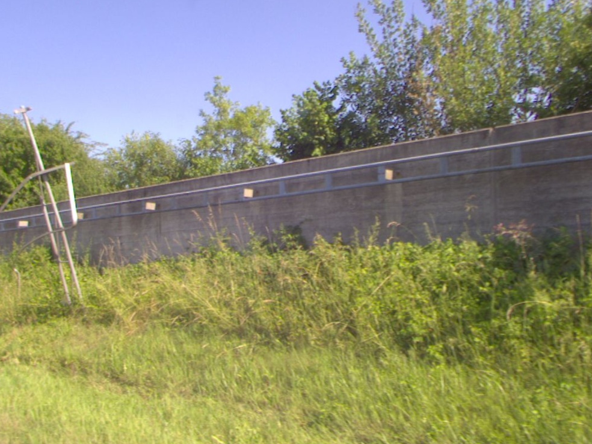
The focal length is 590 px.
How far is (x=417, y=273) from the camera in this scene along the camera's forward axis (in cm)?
707

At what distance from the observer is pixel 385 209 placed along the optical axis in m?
8.09

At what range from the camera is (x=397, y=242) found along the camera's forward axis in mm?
7955

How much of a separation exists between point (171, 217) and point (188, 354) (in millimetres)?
3782

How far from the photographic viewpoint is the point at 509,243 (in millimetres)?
6662

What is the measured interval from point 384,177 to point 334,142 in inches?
111

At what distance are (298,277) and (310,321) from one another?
0.84m

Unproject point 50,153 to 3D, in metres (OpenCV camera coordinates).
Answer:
(-7.40, -1.99, 17.36)

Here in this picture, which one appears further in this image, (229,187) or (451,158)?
(229,187)

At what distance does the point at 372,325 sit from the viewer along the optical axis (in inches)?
259

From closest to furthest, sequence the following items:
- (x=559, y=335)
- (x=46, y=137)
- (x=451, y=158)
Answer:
(x=559, y=335) → (x=451, y=158) → (x=46, y=137)

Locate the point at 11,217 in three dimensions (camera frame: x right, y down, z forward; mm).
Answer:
(-7395, -120, 14816)

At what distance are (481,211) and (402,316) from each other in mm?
1734

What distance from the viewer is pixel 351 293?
714 centimetres

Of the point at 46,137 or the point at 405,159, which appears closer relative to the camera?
the point at 405,159

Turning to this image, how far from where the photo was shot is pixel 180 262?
1024cm

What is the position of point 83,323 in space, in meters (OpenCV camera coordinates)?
(-3.63, 1.66, 9.74)

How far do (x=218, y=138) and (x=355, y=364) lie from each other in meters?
8.08

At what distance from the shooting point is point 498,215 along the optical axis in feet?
23.6

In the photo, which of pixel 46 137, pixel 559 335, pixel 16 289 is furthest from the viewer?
pixel 46 137

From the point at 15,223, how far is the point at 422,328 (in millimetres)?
12033

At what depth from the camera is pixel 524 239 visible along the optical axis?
6.06 meters

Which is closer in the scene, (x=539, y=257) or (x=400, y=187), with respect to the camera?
(x=539, y=257)
